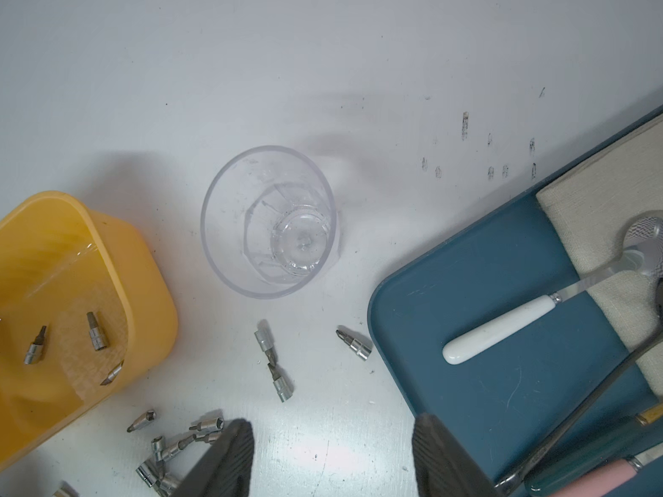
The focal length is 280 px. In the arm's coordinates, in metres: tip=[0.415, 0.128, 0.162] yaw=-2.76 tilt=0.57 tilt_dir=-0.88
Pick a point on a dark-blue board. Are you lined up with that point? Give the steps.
Dark-blue board: pixel (501, 397)
Spot straight below the gripper: (343, 340)
Offset right in the picture ≈ 0.119 m
Offset up in the picture ≈ -0.036 m
Picture right, in the arm's axes = (cos(yaw), sin(yaw)) = (cos(-2.76), sin(-2.76)) = (-0.928, -0.372)
Picture up, in the arm's axes = (-sin(yaw), cos(yaw)) = (0.372, -0.928)
Move = offset right × picture right + offset up × picture up = 0.119 × (-0.928, -0.372) + (-0.036) × (0.372, -0.928) = (-0.124, -0.011) m
Goal = tip + move = (0.415, 0.128) + (-0.124, -0.011) = (0.291, 0.117) m
Length of the move = √((-0.124)² + (-0.011)²) = 0.124 m
Lined up (within 0.02 m)? 0.124 ≥ 0.02, so no
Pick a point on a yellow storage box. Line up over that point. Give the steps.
Yellow storage box: pixel (64, 261)
Spot straight below the gripper: (343, 340)
Offset right in the picture ≈ -0.287 m
Offset up in the picture ≈ 0.063 m
Picture right, in the arm's axes = (cos(yaw), sin(yaw)) = (cos(-2.76), sin(-2.76)) = (-0.928, -0.372)
Picture up, in the arm's axes = (-sin(yaw), cos(yaw)) = (0.372, -0.928)
Move = offset right × picture right + offset up × picture up = -0.287 × (-0.928, -0.372) + 0.063 × (0.372, -0.928) = (0.290, 0.048) m
Goal = tip + move = (0.415, 0.128) + (0.290, 0.048) = (0.705, 0.176) m
Length of the move = √(0.290² + 0.048²) = 0.294 m
Lined up to begin with (within 0.02 m)? 0.294 ≥ 0.02, so no
